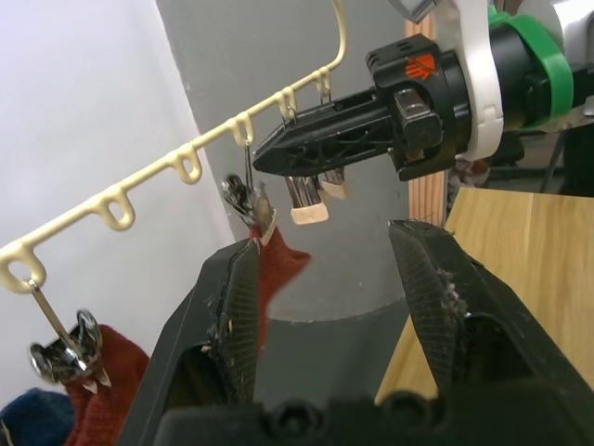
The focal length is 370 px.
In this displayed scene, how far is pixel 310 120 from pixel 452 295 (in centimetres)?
12.1

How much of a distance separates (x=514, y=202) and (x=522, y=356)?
50.2 centimetres

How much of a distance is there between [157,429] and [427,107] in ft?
0.459

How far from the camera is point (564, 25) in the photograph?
14.3cm

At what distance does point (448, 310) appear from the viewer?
0.068 metres

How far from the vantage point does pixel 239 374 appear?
7.3 centimetres

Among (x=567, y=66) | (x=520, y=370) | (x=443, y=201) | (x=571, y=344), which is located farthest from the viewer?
(x=443, y=201)

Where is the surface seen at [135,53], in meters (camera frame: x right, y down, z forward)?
(-0.383, -0.389, 0.837)

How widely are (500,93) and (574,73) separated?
28 millimetres

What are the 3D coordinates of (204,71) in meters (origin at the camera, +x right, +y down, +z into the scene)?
(-0.224, -0.348, 0.842)

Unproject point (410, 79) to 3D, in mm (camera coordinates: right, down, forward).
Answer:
(46, -60, 153)

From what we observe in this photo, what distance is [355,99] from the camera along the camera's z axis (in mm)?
169

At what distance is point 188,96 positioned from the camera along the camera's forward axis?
0.887 m

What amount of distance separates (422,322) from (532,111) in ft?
0.401

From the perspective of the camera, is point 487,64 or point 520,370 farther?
point 487,64

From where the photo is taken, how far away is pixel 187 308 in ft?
0.235

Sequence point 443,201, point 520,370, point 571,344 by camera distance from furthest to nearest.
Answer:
point 443,201, point 571,344, point 520,370

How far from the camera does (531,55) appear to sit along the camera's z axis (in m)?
0.150

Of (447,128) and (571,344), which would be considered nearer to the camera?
(447,128)

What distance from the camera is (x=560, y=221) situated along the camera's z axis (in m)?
0.440

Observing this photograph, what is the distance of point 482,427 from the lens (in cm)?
4.8

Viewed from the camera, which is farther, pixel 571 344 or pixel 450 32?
pixel 571 344
